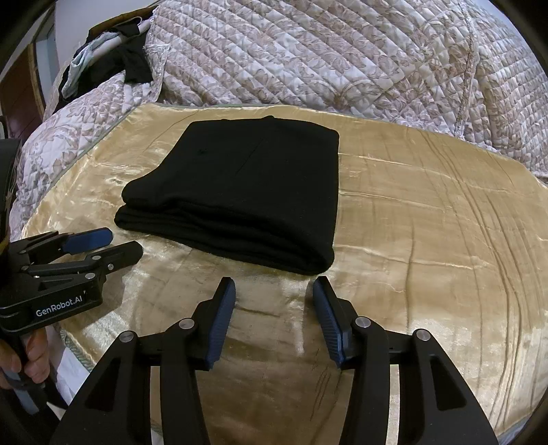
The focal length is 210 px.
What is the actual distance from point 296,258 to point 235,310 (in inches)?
1.85

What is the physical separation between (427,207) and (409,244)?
0.061m

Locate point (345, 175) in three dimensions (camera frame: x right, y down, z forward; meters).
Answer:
(0.075, -0.055, 0.202)

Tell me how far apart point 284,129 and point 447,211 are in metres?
0.196

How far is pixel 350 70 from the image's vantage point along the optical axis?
0.310 metres

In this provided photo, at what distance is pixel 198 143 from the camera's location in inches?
8.60

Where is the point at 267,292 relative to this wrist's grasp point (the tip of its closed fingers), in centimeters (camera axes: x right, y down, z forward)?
(-0.4, 0.1, -0.8)

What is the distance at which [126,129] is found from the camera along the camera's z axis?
355 millimetres

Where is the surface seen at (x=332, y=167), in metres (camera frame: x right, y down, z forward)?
(0.049, -0.052, 0.165)

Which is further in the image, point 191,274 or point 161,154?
point 161,154

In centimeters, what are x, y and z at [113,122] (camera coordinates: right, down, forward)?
(-37.8, -25.5, 34.4)

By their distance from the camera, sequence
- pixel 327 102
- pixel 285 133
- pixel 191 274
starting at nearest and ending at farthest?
pixel 191 274 < pixel 285 133 < pixel 327 102

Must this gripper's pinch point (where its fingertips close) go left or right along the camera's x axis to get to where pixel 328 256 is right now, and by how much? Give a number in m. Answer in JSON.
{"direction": "right", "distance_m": 0.031}

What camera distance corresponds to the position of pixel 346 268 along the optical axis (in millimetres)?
128

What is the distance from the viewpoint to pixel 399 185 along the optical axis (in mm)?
185

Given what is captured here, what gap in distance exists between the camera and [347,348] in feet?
0.212

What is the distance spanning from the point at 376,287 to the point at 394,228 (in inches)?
2.32

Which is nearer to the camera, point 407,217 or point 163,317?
point 163,317

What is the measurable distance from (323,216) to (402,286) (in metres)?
0.070

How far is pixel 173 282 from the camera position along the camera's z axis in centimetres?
13.1

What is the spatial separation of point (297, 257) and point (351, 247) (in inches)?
1.75

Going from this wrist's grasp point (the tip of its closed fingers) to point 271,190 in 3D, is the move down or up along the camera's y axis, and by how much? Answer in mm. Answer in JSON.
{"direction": "up", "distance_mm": 63}

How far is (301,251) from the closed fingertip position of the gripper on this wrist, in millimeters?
30

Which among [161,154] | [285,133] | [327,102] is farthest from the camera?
[327,102]

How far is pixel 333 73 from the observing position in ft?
1.072

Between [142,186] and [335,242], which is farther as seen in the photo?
[142,186]

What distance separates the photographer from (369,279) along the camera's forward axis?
0.120 metres
